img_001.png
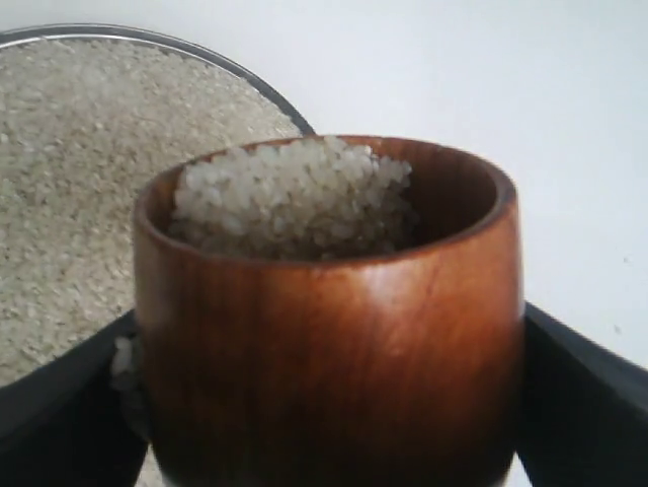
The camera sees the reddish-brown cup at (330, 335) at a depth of 3 inches.
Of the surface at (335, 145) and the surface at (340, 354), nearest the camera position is the surface at (340, 354).
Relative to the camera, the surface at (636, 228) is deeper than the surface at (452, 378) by 11 inches.
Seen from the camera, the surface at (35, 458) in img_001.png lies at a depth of 3 inches.
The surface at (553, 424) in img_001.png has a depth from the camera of 4 inches.
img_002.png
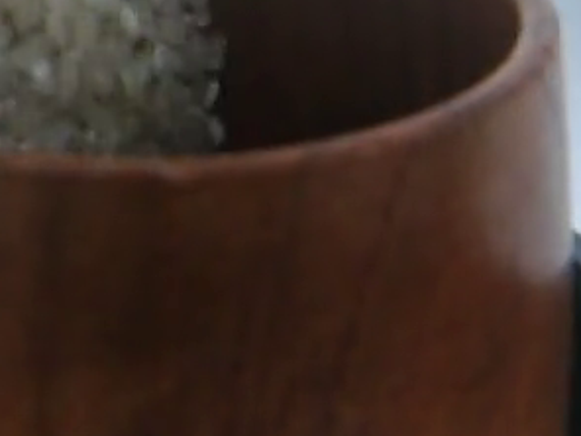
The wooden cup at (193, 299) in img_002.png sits 3 inches from the camera.
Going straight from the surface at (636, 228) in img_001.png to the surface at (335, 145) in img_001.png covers 12 inches.
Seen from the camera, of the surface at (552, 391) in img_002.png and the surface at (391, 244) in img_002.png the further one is the surface at (552, 391) in img_002.png.
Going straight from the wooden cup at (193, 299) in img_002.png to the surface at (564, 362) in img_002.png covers 2 inches.
